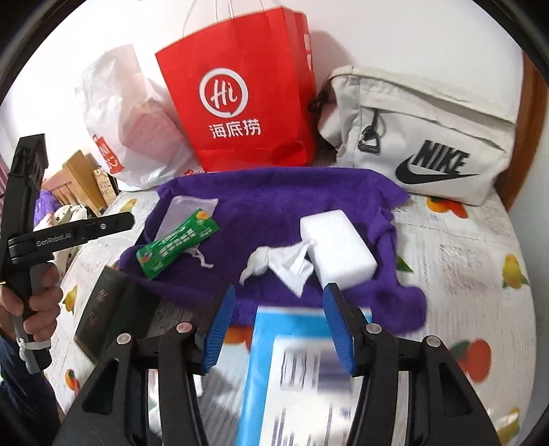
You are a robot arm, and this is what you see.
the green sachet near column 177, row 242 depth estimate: 10.6 inches.
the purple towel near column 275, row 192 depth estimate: 12.4 inches.
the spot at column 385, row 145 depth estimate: 9.6 inches.
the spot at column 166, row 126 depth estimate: 13.2 inches.
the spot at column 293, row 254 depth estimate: 7.4 inches.
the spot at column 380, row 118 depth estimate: 9.0 inches.
